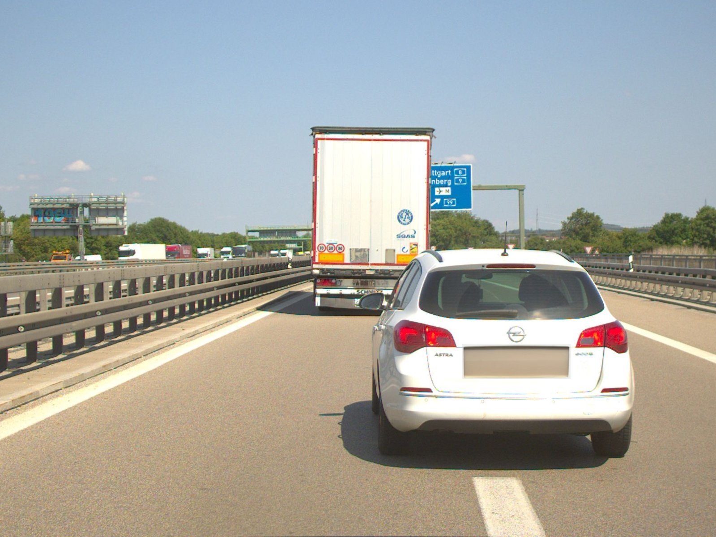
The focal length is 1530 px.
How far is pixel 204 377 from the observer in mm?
17490

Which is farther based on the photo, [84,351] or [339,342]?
[339,342]

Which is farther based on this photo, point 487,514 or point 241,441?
point 241,441

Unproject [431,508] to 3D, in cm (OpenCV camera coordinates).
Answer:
(42, 138, 884)

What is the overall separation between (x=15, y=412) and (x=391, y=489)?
197 inches

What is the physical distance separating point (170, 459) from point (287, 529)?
8.96 feet

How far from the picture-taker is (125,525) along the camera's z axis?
8317 mm

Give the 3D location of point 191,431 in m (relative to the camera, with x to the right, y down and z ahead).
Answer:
(-1.35, 1.31, 12.47)

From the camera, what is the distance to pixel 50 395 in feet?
48.8

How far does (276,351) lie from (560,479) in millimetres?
11907

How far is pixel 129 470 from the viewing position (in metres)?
10.4

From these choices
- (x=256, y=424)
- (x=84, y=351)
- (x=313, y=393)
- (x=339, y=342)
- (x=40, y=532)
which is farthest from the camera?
(x=339, y=342)

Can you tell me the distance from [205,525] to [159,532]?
11.6 inches

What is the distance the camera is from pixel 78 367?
17.9 metres

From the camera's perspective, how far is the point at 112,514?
8.67 meters

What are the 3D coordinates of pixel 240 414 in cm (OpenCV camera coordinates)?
(-105, 130, 1376)

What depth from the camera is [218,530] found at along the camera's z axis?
817 cm

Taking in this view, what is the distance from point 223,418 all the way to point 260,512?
459 cm

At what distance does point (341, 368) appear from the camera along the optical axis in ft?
62.5

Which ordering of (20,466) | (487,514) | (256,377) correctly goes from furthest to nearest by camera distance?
1. (256,377)
2. (20,466)
3. (487,514)

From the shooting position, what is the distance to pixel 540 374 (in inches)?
369

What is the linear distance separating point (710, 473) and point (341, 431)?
3399 mm
